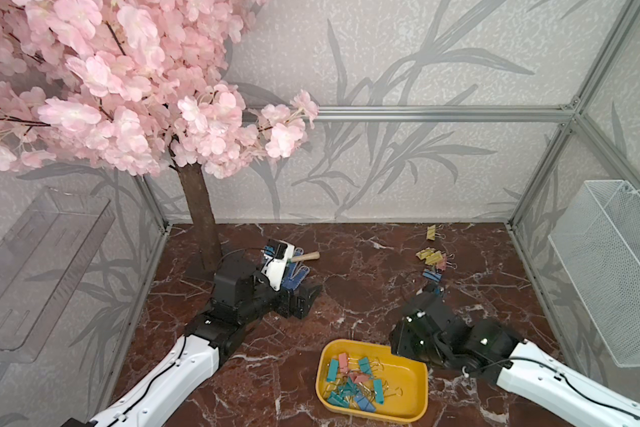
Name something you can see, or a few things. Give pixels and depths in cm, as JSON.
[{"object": "teal binder clip", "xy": [334, 368], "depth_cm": 89.1}]
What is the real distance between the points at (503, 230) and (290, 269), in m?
0.709
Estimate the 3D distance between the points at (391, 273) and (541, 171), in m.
0.532
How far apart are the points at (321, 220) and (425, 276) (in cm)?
39.2
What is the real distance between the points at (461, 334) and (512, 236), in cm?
78.9
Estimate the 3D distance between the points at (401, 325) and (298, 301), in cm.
19.7
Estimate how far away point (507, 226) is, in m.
1.249
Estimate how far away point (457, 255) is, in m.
1.144
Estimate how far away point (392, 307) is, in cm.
103.1
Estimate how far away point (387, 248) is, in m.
1.166
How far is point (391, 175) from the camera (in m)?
1.150
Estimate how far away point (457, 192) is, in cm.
119.5
